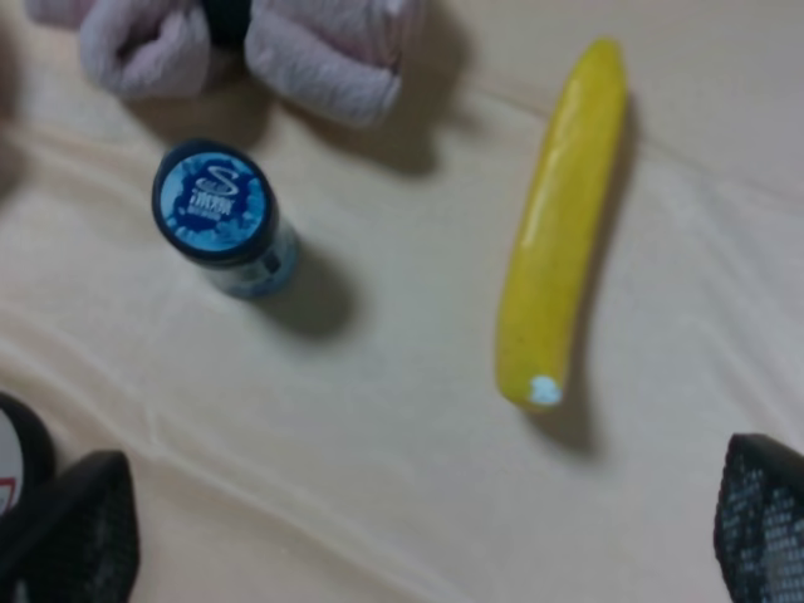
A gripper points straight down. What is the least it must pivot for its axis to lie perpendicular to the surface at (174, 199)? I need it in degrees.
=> 10°
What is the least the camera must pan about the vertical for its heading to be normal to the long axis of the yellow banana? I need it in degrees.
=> 75°
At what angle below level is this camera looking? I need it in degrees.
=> 77°
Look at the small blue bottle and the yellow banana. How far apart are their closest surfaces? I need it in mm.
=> 102mm
